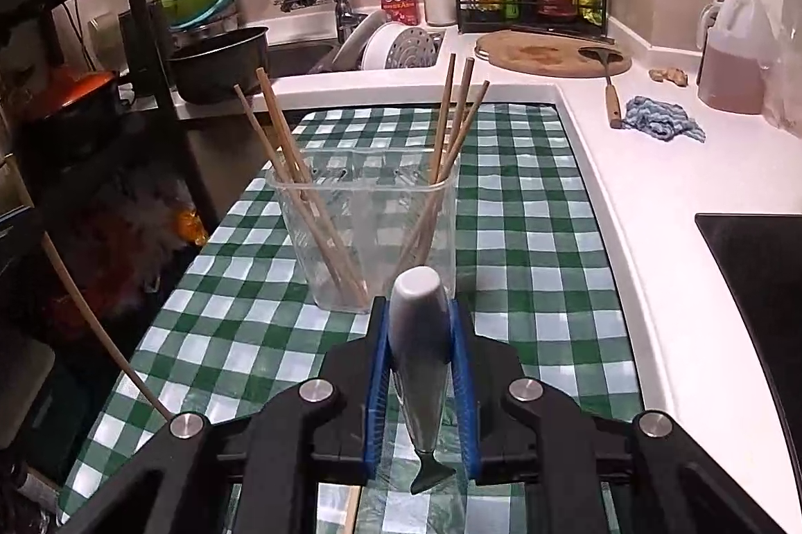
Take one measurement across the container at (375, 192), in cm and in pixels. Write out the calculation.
True size ≈ 14.0 cm
Opposite edges: (288, 230), (454, 229)
Size in the image = √((454 − 288)² + (230 − 229)²) = 166 px
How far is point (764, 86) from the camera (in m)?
0.56
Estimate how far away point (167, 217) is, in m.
0.94
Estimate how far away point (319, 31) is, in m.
1.26
